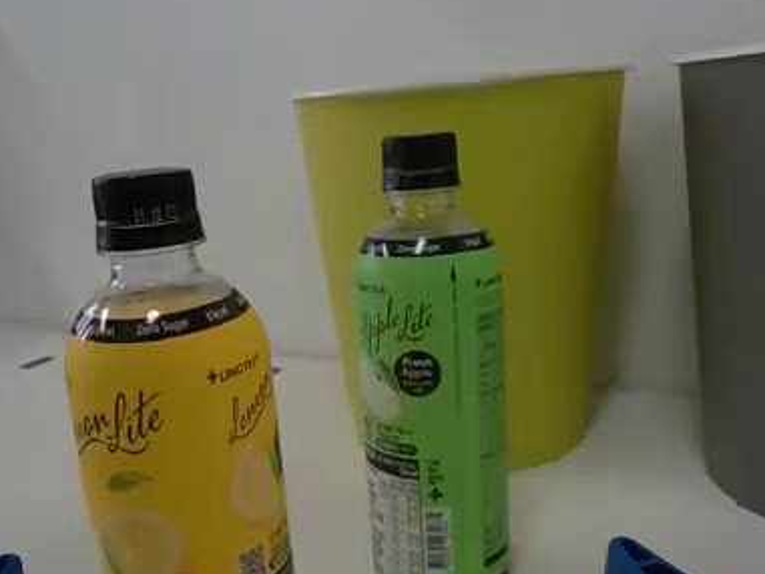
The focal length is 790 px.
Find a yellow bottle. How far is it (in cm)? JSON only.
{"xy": [169, 390], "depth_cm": 21.7}
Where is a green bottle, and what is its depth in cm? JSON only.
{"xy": [428, 296], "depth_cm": 30.2}
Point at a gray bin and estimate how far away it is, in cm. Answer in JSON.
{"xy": [741, 127], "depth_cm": 34.5}
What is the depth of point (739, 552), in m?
0.370
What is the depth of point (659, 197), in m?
0.531
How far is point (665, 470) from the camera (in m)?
0.456
